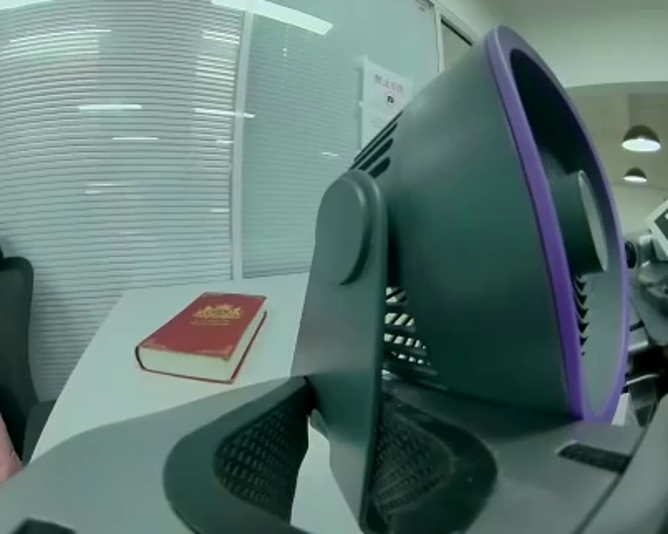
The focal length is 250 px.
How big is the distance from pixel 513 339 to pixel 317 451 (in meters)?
0.299

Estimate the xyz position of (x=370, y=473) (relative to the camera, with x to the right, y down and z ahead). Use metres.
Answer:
(0.014, 0.076, 0.078)

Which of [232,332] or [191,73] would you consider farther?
[191,73]

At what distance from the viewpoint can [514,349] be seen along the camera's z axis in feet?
0.177

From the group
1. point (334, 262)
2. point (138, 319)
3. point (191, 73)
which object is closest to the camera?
point (334, 262)

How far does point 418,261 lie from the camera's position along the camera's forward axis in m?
0.076

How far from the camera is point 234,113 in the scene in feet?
2.486

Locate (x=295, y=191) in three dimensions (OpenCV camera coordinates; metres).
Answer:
(-0.150, -0.299, 0.959)

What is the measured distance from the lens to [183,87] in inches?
25.51

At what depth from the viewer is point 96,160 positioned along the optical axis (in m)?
0.567

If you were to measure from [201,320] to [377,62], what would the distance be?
1326 millimetres

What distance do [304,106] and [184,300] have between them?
83.9cm

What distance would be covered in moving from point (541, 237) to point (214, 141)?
939 millimetres

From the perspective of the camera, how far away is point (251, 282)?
0.853 m

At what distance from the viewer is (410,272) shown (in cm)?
7.9

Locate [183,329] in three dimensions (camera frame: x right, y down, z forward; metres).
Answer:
(-0.283, 0.119, 0.423)

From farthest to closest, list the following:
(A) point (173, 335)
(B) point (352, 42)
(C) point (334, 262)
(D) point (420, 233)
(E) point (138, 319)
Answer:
(B) point (352, 42)
(E) point (138, 319)
(A) point (173, 335)
(C) point (334, 262)
(D) point (420, 233)

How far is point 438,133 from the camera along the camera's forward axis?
0.069 metres

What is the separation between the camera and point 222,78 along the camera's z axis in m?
0.707

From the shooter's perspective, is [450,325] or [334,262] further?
[334,262]

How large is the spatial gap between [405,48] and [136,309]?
167.7 centimetres

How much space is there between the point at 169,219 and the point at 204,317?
465 millimetres
